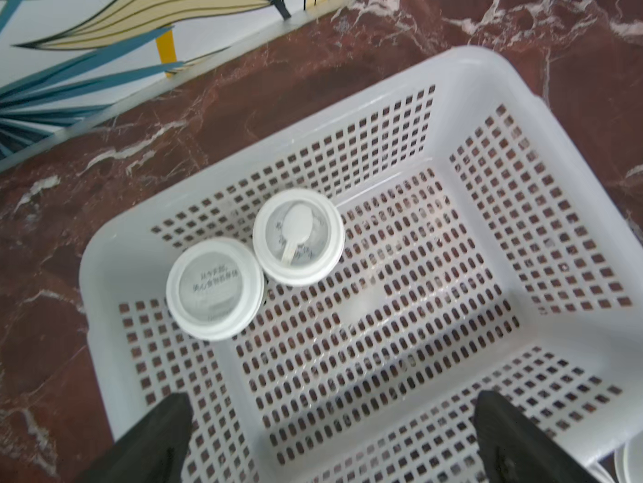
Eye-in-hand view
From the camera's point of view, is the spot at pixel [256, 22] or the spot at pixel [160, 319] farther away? The spot at pixel [256, 22].
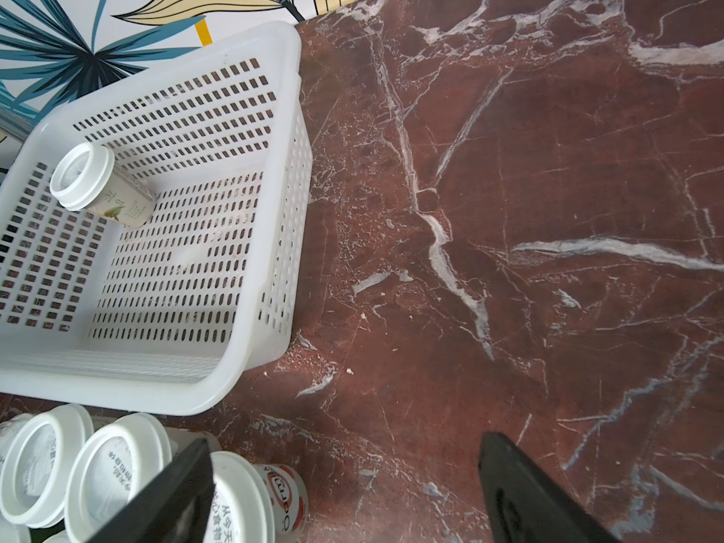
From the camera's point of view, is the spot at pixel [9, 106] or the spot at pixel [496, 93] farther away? The spot at pixel [9, 106].
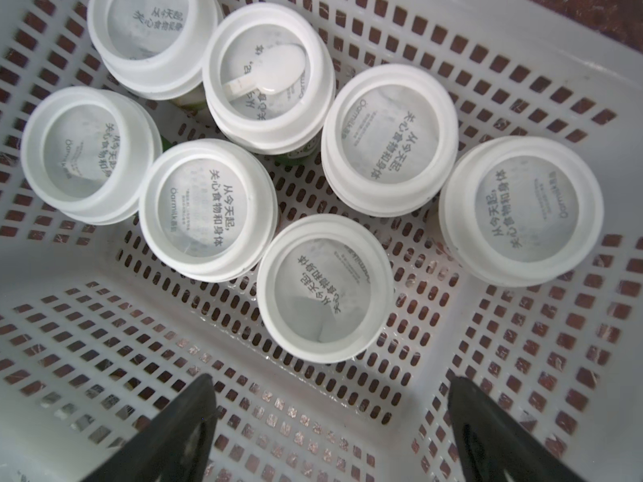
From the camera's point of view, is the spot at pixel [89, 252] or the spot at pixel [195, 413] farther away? The spot at pixel [89, 252].
